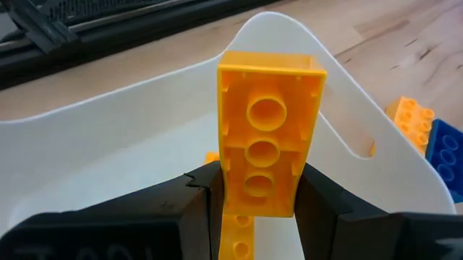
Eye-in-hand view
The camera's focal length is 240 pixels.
In a left-to-right mirrored copy of this picture, which half holds the blue block near 444,150: left or right?
Answer:
left
If air were blown at the white bin near 92,151 from the photo's middle outward, which way would the white bin near 92,151 be pushed, left or right?
Answer:
left
Gust hitting the white bin near 92,151 on its outward-facing side: would it move right or left in the photo?
Answer:
right
Which border of the frame, left or right, lies nearest the blue block near 444,150?
Answer:
right
Suppose the image is a map with north at the bottom. Is the blue block near 444,150 north of the yellow-orange rectangular studded plastic brick near 270,84?
Answer:
yes
